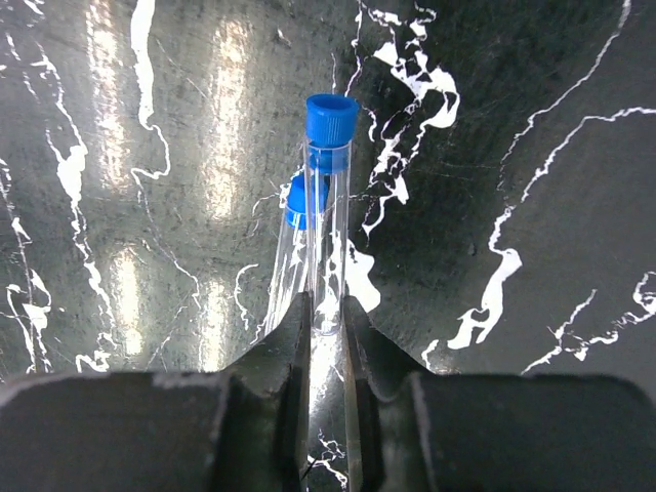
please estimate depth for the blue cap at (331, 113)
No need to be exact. It's roughly 4 in from the lens.
